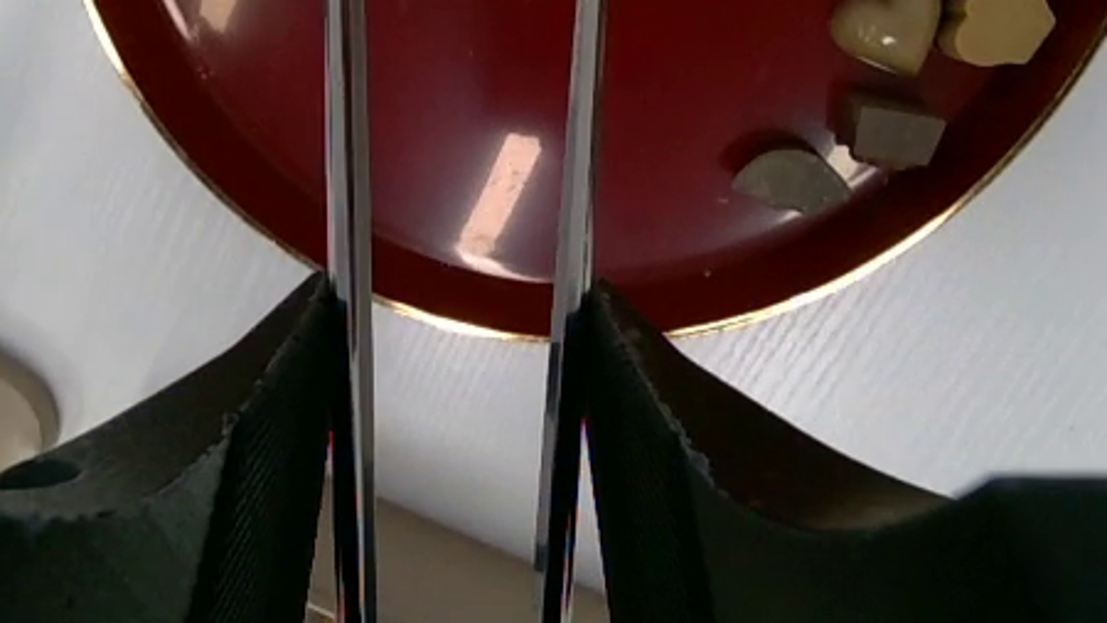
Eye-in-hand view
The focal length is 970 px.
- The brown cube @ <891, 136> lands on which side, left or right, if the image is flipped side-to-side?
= left
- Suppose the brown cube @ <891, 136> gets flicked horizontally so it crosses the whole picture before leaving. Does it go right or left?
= left
